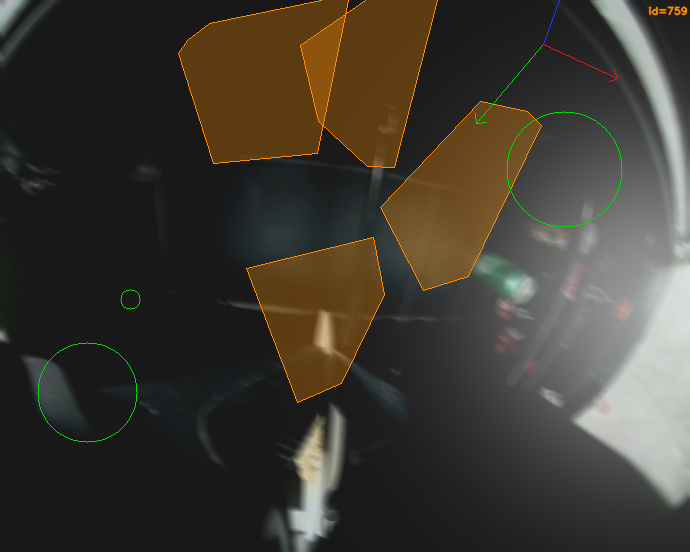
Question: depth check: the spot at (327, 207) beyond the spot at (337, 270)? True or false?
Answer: false

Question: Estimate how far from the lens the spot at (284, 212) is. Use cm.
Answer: 30.3 centimeters

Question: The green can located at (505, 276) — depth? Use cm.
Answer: 32.0 centimeters

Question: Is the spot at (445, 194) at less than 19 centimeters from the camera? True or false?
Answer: false

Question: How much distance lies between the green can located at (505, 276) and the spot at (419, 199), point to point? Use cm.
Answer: 21.5 centimeters

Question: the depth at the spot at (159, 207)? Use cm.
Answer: 26.5 centimeters

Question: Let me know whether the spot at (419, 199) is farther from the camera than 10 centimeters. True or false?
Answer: true

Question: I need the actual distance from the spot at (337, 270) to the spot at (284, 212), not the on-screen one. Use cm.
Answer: 13.4 centimeters

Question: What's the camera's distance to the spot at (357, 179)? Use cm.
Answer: 29.0 centimeters

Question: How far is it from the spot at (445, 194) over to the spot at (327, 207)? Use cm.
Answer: 20.9 centimeters

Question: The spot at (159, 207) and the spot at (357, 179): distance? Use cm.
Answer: 36.0 centimeters

